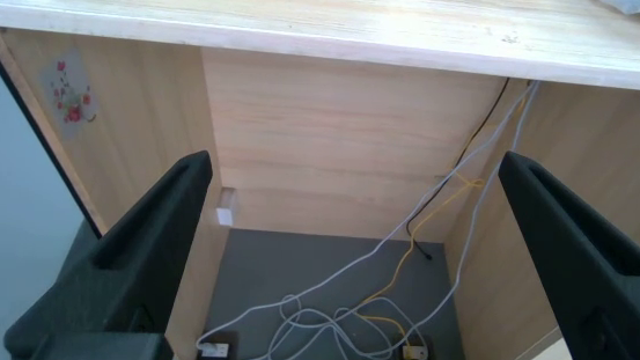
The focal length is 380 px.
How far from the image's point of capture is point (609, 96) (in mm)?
633

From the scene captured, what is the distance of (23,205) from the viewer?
1.13 m

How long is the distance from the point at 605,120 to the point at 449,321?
731 millimetres

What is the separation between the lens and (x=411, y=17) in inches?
13.16

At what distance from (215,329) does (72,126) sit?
0.82 meters

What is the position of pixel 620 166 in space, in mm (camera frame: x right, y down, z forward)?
(479, -22, 600)

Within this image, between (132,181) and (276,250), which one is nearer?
(132,181)

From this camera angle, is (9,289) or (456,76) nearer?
(456,76)

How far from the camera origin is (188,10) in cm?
30.8

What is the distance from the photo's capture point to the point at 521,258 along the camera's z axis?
2.782 feet

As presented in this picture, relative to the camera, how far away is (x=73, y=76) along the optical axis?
42.3 centimetres

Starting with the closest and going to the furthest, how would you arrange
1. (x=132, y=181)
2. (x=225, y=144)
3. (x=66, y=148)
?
(x=66, y=148)
(x=132, y=181)
(x=225, y=144)

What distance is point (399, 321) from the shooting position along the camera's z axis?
3.722ft

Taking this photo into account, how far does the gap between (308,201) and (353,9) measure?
876 mm

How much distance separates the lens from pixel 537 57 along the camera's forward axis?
0.30 m

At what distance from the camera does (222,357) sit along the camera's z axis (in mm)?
1035

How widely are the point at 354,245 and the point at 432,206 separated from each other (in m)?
0.29

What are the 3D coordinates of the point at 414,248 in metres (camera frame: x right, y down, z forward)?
(0.320, 0.230, 1.287)

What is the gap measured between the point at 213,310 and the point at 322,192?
46.4cm

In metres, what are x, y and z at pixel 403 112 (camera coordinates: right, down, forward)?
(0.204, -0.160, 0.930)

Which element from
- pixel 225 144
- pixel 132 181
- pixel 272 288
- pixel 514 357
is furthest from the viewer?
pixel 272 288

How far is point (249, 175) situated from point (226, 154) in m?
0.09
